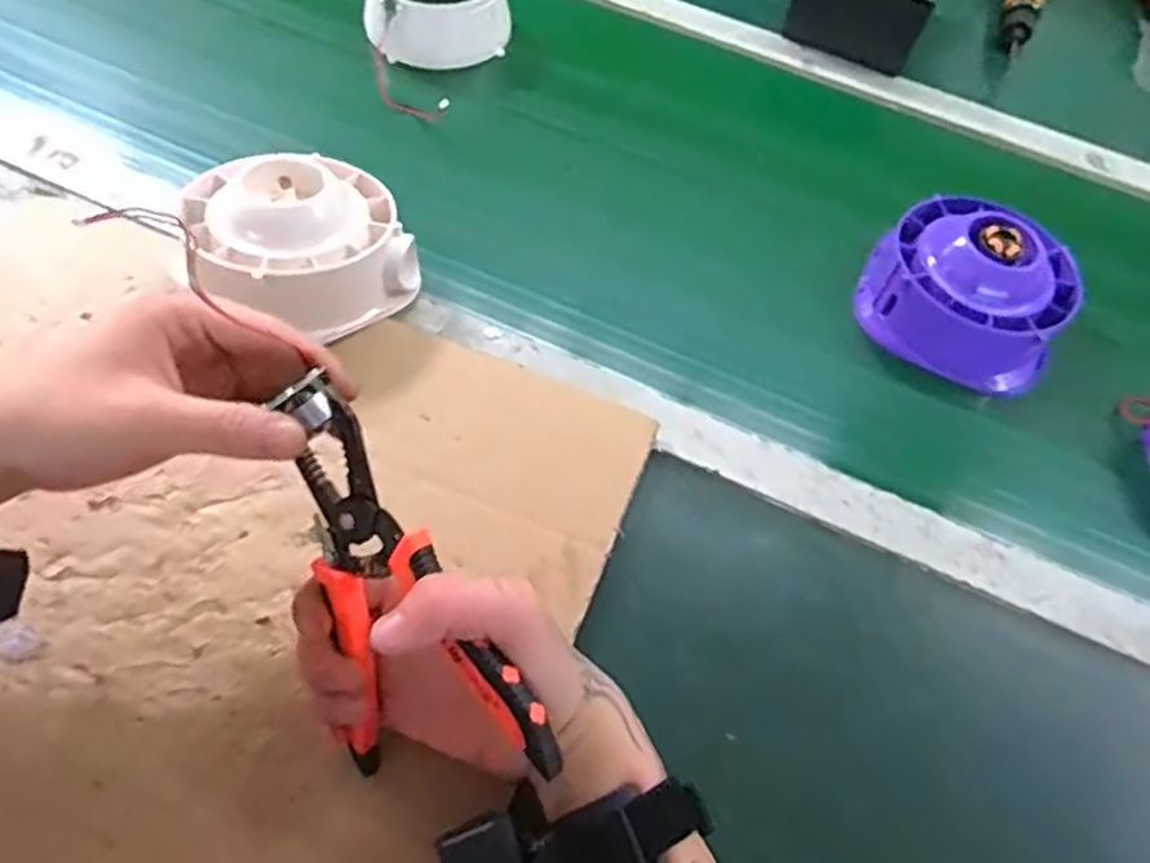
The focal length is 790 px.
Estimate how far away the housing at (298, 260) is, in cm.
50.1
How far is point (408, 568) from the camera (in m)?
0.321
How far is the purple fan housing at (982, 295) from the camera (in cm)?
55.9
